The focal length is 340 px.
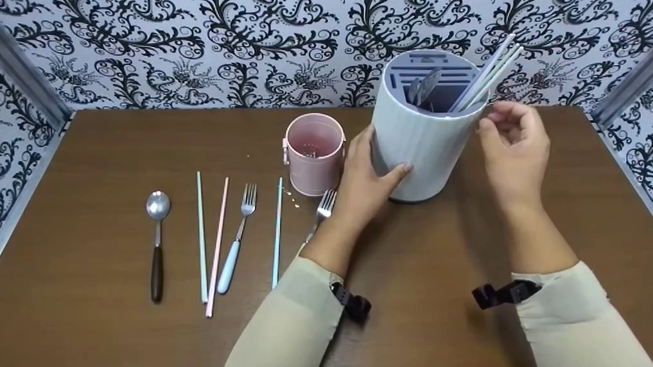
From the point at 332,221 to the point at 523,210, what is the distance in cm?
23.4

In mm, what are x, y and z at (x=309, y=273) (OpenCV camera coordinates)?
(-22, 112, 423)

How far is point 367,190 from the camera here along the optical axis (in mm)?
470

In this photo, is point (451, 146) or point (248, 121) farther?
point (248, 121)

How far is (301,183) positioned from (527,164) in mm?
338

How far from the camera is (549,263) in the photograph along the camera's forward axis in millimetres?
385

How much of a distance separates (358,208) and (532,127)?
0.765 ft

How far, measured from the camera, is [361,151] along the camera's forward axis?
496 mm

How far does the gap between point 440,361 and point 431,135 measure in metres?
0.304

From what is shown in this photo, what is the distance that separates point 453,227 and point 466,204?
0.178 feet

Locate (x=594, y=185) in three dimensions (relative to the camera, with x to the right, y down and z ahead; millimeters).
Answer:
(509, 3, 644)

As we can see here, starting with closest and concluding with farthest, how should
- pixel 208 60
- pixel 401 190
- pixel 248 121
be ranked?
pixel 401 190, pixel 208 60, pixel 248 121

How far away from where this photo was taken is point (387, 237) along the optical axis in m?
0.567

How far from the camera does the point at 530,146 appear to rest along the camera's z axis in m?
0.398

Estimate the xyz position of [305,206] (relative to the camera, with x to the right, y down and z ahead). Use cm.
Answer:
(-3.7, 4.1, 59.5)

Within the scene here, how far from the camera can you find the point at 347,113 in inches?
28.73

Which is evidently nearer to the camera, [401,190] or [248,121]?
[401,190]

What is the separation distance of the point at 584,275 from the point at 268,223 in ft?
1.405

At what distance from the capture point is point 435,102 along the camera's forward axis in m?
0.487

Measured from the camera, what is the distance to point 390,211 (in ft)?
1.933

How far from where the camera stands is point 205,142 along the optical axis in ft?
2.210

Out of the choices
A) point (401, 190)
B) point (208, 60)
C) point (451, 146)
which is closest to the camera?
point (451, 146)
